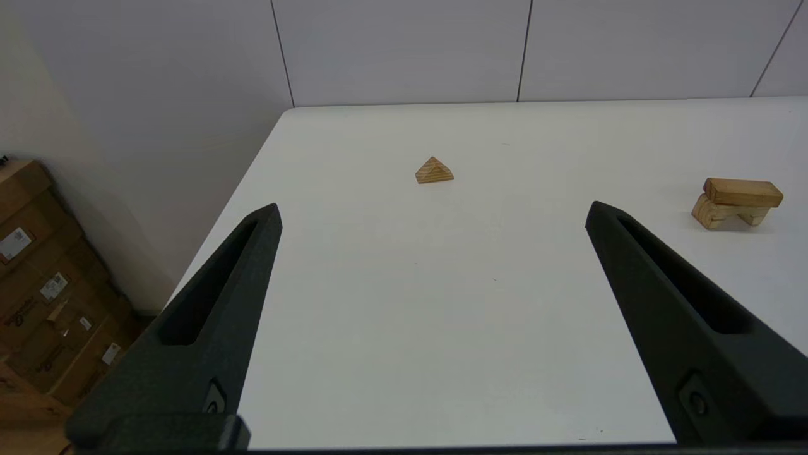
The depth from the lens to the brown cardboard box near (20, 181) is 84.7 centimetres.
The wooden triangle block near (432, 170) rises 1.6 centimetres from the table.
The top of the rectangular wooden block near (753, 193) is 4.8 centimetres above the table.
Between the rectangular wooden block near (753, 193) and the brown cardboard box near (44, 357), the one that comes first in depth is the rectangular wooden block.
